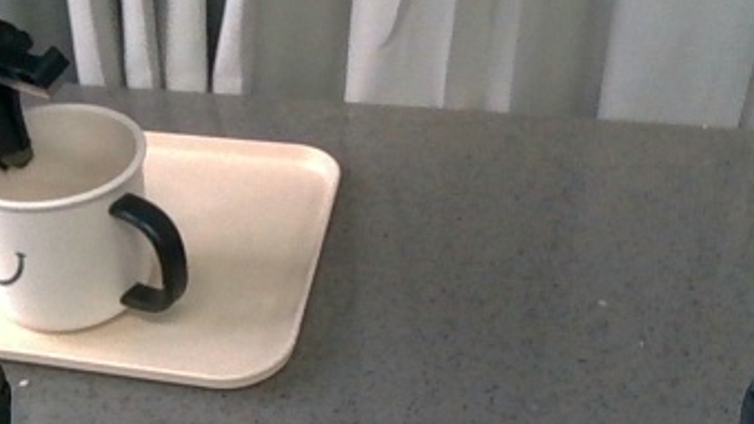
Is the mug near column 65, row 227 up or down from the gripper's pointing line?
It's down.
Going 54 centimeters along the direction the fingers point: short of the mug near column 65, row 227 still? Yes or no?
No
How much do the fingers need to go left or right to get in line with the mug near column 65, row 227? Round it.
I'd say 12 centimeters left.
